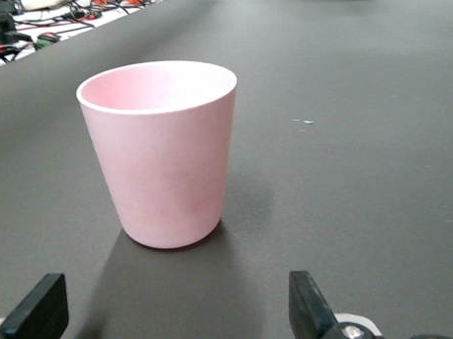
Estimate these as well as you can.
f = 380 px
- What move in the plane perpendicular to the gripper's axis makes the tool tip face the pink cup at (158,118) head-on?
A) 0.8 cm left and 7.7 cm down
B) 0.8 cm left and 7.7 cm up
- B
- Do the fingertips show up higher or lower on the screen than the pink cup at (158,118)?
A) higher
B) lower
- B
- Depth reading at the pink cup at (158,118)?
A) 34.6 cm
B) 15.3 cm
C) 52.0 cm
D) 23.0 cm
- B
